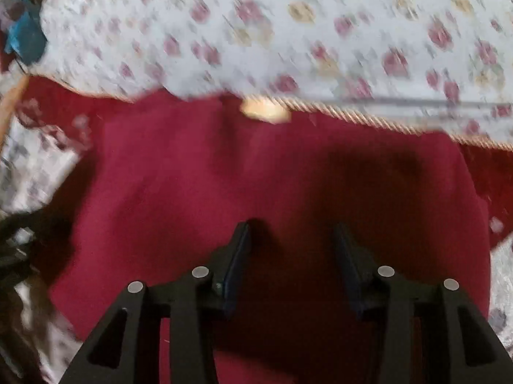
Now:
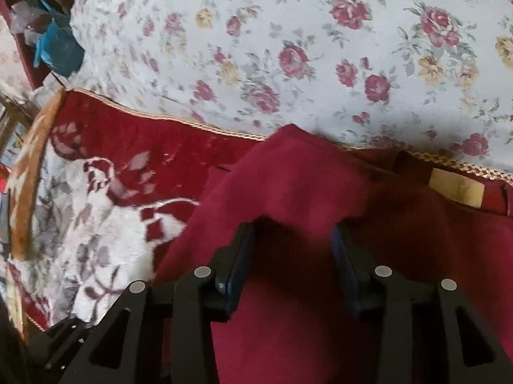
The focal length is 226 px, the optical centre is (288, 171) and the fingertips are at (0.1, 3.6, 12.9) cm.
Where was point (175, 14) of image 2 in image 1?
[116, 19]
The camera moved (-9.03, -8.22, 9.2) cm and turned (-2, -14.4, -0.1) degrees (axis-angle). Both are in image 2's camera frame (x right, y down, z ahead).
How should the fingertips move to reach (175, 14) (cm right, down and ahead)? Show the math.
Same point in image 1: (116, 19)
Lens distortion: too large to triangulate
Depth by eye ~ 18.5 cm
Right of the camera ~ -12.7 cm
Down from the camera ~ -17.7 cm
From the fingertips = (right, down, depth) - fingertips = (-12.7, -17.7, 18.5) - (0.1, 3.6, 12.9) = (-12.8, -21.3, 5.6) cm
Would closing now pinch that exact spot? no
